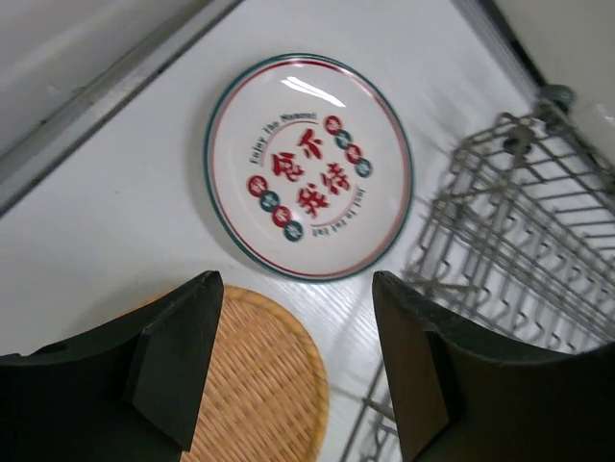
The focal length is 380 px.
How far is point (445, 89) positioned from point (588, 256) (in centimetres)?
27.0

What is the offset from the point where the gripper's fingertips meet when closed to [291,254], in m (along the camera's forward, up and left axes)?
(0.143, 0.002, 0.008)

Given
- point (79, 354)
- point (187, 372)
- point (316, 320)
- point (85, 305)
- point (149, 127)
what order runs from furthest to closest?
point (316, 320) > point (149, 127) > point (85, 305) > point (187, 372) > point (79, 354)

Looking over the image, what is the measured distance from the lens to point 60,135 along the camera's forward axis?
0.790 ft

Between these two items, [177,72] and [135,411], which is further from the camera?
[177,72]

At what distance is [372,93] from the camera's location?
0.330 meters

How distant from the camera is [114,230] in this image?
247 mm

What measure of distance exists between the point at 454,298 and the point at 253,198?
8.39 inches

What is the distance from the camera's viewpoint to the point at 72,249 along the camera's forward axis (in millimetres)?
236

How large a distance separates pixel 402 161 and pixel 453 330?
0.279m

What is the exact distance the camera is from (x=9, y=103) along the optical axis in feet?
0.728

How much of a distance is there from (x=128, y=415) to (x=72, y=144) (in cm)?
22.6

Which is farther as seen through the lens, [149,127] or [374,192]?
[374,192]

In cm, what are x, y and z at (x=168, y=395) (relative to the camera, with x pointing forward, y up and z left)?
(9.5, -4.0, 3.6)

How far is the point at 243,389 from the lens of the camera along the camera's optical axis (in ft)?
0.866

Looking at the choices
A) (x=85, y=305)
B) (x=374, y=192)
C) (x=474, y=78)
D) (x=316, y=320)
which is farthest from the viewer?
(x=474, y=78)

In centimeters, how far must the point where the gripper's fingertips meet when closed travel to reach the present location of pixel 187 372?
5.5

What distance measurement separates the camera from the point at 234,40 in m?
0.286

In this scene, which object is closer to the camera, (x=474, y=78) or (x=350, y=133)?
(x=350, y=133)

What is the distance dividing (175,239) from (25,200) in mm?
91

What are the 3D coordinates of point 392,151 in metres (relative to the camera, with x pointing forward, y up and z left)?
(0.339, 0.077, -0.074)

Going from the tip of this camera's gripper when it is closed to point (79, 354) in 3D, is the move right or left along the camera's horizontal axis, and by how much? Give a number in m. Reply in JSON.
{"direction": "left", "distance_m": 0.036}

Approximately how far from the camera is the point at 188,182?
0.267 meters

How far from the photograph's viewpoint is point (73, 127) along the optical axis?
0.801 ft

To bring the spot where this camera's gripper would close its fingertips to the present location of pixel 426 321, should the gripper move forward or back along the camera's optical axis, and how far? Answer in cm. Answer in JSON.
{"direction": "back", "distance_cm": 5.9}

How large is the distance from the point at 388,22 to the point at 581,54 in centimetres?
21.3

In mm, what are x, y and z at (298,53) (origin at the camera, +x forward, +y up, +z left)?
(297, 145, 9)
